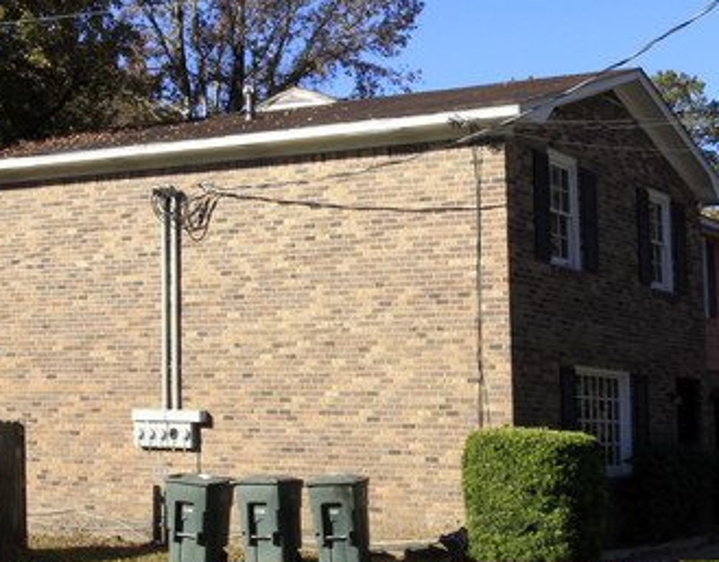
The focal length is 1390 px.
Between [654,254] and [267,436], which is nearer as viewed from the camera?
[267,436]

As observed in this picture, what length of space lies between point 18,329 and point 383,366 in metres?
6.05

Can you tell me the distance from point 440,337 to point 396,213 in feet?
5.75

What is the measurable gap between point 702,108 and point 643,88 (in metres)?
44.8

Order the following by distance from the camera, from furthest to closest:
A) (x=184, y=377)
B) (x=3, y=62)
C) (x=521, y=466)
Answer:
(x=3, y=62)
(x=184, y=377)
(x=521, y=466)

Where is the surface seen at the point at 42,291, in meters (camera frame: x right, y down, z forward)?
(-4.60, 0.16, 20.42)

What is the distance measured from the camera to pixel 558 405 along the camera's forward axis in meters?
18.0

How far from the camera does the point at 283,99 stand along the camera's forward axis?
28.0 metres

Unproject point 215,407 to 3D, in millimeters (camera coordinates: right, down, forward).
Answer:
(-1955, 1725, 18931)

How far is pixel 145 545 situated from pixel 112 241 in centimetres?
431

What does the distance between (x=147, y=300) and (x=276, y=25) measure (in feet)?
65.2

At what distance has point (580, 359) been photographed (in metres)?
18.8

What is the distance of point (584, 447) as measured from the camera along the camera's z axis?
53.1ft

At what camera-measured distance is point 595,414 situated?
19592mm

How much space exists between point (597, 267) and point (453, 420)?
148 inches

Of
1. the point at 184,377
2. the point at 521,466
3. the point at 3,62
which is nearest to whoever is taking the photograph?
the point at 521,466

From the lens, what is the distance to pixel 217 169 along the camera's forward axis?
63.5ft

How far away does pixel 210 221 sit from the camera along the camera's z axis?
19223 millimetres

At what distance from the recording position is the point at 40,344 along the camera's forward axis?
20.4 meters

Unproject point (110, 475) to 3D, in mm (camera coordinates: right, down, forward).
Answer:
(-3494, 2736, 19636)

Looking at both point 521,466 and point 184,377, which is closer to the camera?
point 521,466

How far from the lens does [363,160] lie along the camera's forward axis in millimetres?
18216

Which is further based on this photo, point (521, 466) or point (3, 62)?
point (3, 62)
